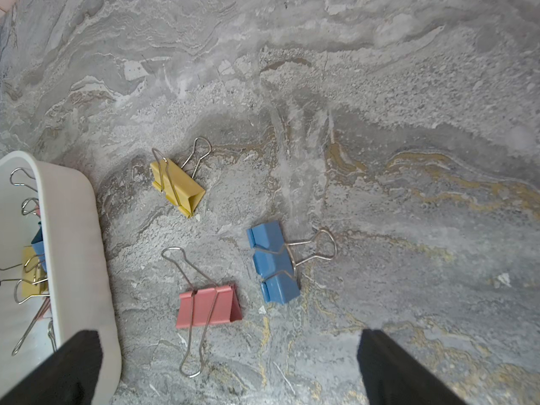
Q1. Does the blue clip at (272, 257) lie left or right of the jaws?
A1. right

Q2. Tell me how far the end effector's fingertips are from the pink clip at (227, 312). I need it in meters. Number only.
A2. 0.126

